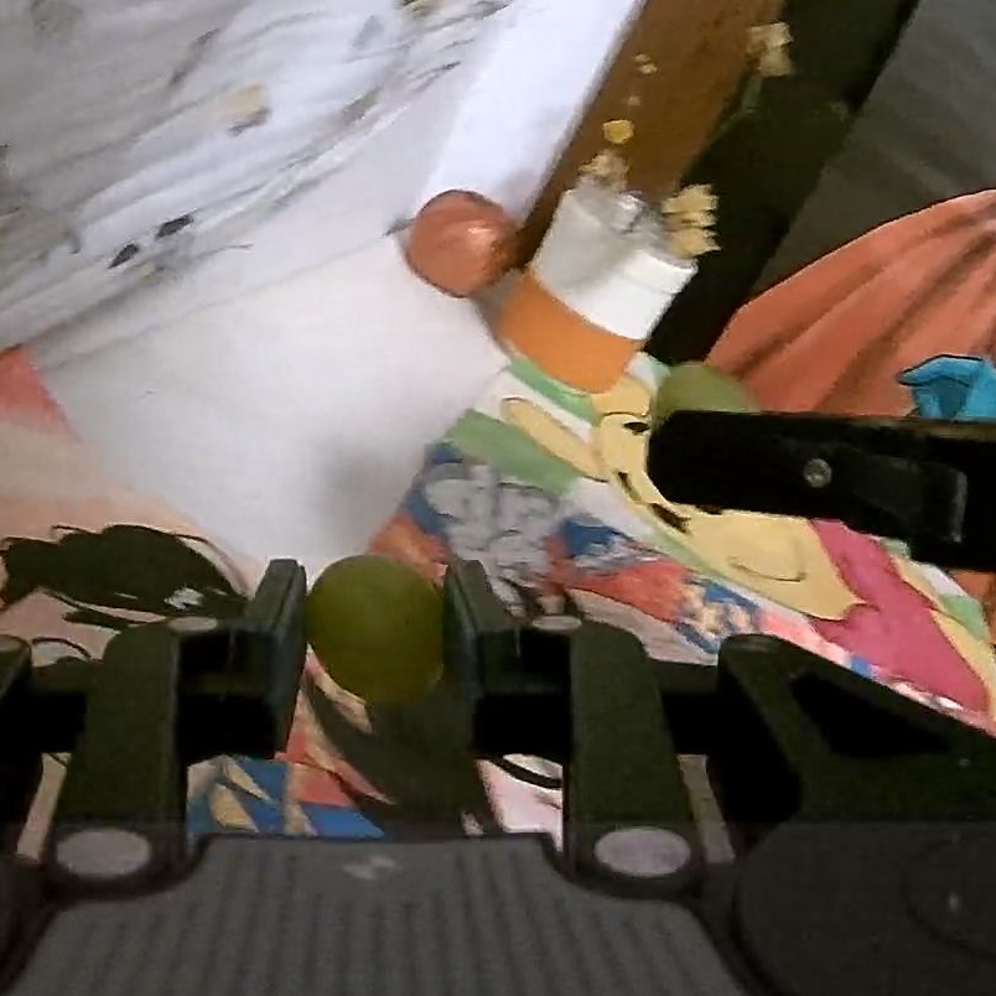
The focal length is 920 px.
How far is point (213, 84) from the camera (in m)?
0.269
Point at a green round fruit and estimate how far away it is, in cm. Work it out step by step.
Position in the image: (374, 615)
Edges: (374, 556), (374, 701)
Size in the image = 701 − 556 = 145 px
Real size ≈ 2.5 cm
Distance from the camera = focal length × real size ÷ size in the image = 920 × 2.5 ÷ 145 = 15.9 cm
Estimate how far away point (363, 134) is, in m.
0.382
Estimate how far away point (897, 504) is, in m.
0.134
